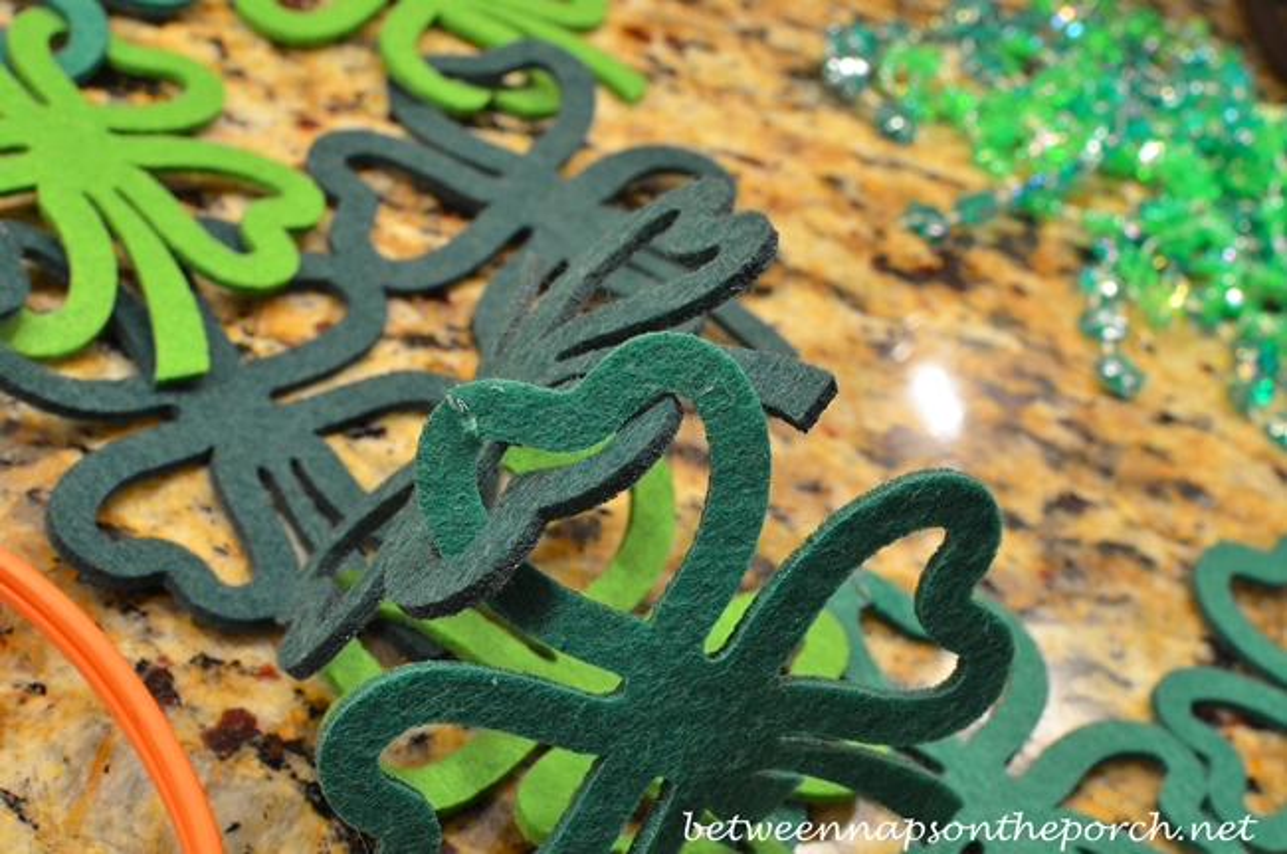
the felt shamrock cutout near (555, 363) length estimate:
8 centimeters
